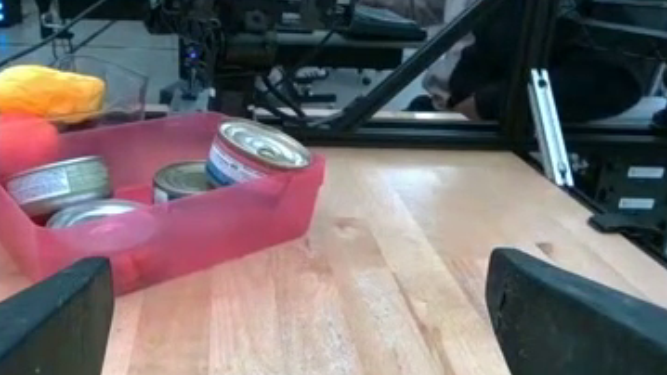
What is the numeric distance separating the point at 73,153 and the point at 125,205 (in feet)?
0.338

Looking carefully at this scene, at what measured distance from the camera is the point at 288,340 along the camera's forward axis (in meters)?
0.389

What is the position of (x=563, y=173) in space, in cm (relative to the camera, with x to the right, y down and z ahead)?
(25.0, -1.6, 70.8)

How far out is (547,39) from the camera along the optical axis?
745mm

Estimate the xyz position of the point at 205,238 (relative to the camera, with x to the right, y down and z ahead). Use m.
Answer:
(-0.097, 0.038, 0.446)

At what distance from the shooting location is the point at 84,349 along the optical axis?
8.8 cm

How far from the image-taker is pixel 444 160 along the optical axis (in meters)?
0.742

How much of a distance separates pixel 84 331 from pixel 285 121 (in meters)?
0.689

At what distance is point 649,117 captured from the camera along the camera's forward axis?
90.2 cm

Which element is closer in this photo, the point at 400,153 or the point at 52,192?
the point at 52,192

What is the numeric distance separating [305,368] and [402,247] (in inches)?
7.26

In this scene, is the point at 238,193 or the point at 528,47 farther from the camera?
the point at 528,47

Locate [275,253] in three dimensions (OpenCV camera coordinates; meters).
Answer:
(-0.048, 0.054, 0.491)

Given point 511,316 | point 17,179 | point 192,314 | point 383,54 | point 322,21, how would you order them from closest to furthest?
point 511,316 < point 192,314 < point 17,179 < point 322,21 < point 383,54

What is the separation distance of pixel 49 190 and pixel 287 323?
0.211 meters

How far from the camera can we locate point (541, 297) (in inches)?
3.75

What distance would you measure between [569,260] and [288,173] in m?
0.243

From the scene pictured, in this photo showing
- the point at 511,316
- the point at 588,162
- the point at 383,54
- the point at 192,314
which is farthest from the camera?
the point at 383,54

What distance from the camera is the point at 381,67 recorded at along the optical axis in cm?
116.2

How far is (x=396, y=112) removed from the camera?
85.0 cm

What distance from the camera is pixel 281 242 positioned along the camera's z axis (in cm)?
50.8

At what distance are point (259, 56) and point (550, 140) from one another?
0.346 meters

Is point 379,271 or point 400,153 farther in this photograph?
point 400,153
